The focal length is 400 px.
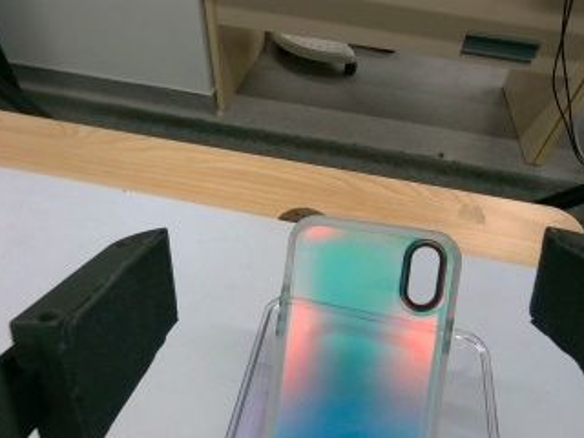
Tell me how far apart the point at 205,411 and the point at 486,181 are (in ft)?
4.387

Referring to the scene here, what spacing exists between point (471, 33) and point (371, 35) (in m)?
0.294

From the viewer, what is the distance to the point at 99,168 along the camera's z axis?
0.381 meters

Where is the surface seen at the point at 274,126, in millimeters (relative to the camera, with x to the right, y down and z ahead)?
(-62, -345, 1492)

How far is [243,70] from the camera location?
5.525 ft

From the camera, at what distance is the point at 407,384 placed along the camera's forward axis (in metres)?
0.164

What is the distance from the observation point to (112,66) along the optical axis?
1477mm

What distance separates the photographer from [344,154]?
4.591 feet

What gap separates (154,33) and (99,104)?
38.5cm

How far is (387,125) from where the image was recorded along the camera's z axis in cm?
152.5

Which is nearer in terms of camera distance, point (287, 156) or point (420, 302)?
point (420, 302)

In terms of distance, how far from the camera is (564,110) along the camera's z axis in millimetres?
1200

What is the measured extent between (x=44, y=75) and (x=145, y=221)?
5.295ft

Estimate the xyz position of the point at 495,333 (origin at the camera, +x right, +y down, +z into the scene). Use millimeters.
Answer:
(133, 74, 249)

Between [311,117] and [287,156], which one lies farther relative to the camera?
[311,117]

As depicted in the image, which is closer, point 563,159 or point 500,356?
point 500,356

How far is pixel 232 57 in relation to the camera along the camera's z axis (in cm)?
152.1
